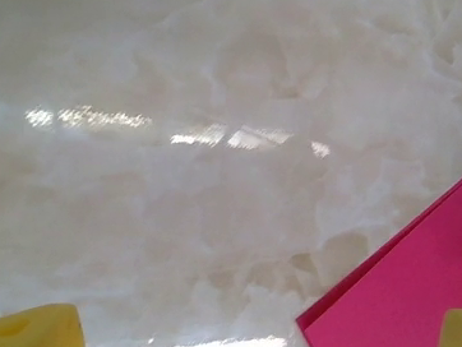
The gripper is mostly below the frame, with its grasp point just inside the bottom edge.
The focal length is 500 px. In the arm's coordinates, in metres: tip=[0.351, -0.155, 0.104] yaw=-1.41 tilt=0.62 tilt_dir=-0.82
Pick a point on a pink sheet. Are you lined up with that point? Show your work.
Pink sheet: at (373, 329)
Where the gripper would land if lowered straight down: (126, 219)
Error right in the image ≈ 0.112 m
Error up in the image ≈ -0.066 m
Image right, in the arm's axes = (cos(yaw), sin(yaw)) = (cos(-1.41), sin(-1.41)) = (0.160, -0.987)
Image up, in the arm's axes = (-sin(yaw), cos(yaw)) = (0.987, 0.160)
Move = error right × image right + error up × image up = 0.112 × (0.160, -0.987) + (-0.066) × (0.987, 0.160) = (-0.047, -0.121) m
Goal = tip + move = (0.351, -0.155) + (-0.047, -0.121) = (0.304, -0.276) m
Length of the move = √((-0.047)² + (-0.121)²) = 0.130 m
Lined up (within 0.02 m)? 0.130 ≥ 0.02, so no
